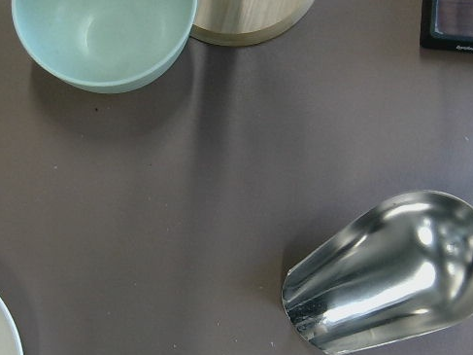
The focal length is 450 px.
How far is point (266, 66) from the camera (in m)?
0.374
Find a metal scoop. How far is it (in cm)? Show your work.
Location: (410, 268)
Edges: (383, 202), (416, 334)
Size in pixels = √((416 - 383)² + (334 - 202)²) = 136 px
Actual size ≈ 9.7 cm
Distance from the camera = focal length × actual size / size in pixels = 450 × 9.7 / 136 = 32.1 cm
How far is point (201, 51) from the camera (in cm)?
37.7
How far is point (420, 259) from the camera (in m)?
0.323
